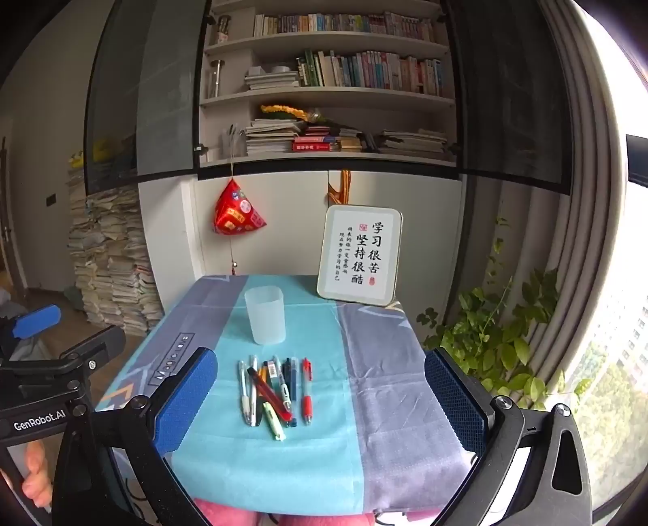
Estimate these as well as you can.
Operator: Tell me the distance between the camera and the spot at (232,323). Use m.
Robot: 0.530 m
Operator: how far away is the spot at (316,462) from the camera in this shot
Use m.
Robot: 0.249 m
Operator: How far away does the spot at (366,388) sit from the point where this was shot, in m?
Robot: 0.363 m
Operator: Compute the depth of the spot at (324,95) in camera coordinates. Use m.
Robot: 0.781 m
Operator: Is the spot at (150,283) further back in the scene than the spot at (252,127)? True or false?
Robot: true
